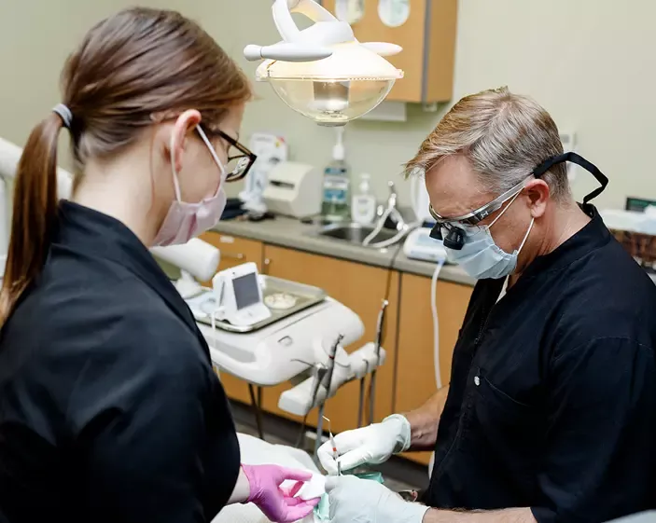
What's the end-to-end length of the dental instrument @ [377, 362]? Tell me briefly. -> Looks like 0.24 m.
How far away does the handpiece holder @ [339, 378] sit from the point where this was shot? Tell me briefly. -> That's 1.84 m.
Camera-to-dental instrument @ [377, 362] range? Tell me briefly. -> 1.93 m or so.
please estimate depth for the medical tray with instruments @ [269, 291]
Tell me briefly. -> Estimated at 2.08 m.
